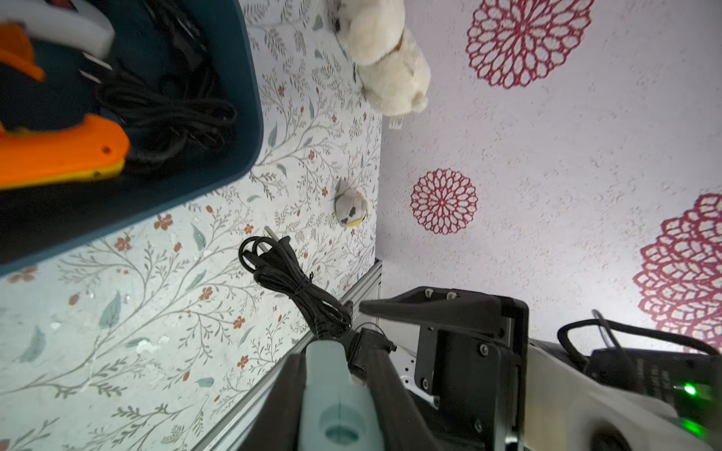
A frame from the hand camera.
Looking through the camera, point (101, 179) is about 0.187 m away.
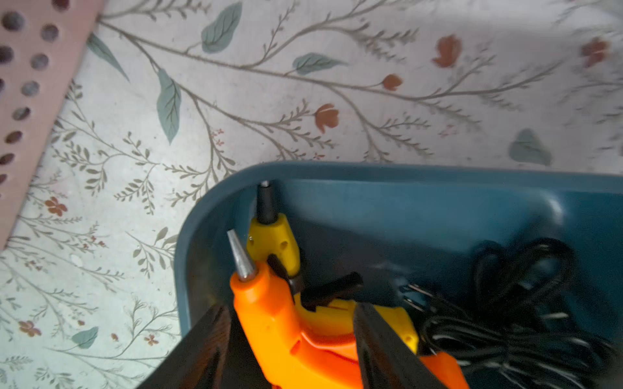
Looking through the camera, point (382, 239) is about 0.148 m away.
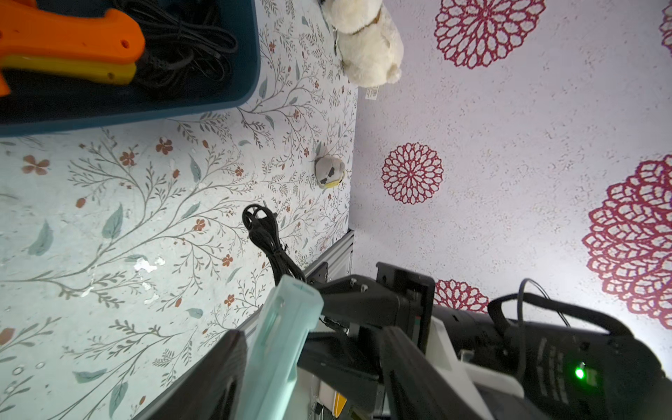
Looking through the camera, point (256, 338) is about 0.106 m away.
